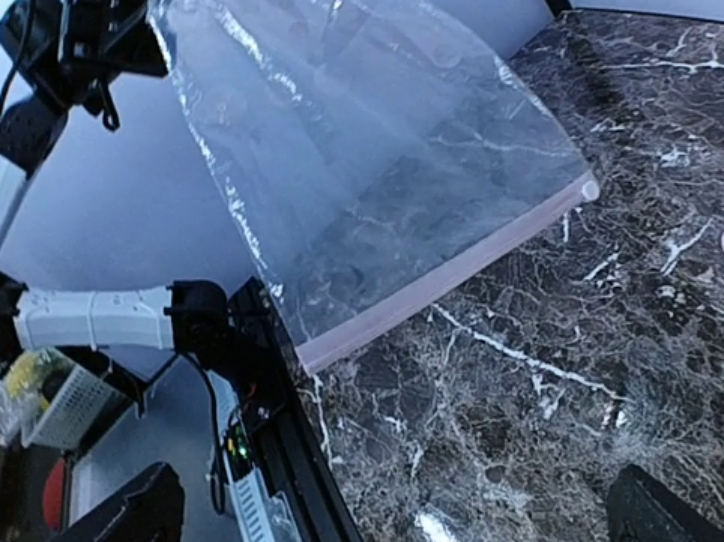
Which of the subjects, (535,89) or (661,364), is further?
(535,89)

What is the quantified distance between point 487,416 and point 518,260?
0.167m

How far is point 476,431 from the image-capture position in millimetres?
408

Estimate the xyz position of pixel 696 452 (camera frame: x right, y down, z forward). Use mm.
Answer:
(221, 126, 280)

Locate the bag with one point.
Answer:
(364,134)

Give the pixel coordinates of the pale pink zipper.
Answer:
(439, 277)

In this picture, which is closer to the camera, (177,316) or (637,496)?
(637,496)

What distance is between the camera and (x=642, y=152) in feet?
1.536

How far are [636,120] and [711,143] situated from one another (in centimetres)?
10.3

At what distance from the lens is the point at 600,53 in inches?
24.26

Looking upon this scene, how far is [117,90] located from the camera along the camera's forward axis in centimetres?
64.0

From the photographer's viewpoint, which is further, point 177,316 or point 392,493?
point 177,316

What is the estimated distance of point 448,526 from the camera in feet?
1.207

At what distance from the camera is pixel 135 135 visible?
2.220 feet

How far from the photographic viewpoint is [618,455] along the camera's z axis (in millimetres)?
318

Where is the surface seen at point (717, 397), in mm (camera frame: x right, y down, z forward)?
(244, 92, 292)

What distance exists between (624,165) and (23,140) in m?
0.598

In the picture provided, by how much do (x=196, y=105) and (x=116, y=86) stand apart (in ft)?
1.499

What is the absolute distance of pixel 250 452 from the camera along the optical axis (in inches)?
22.33
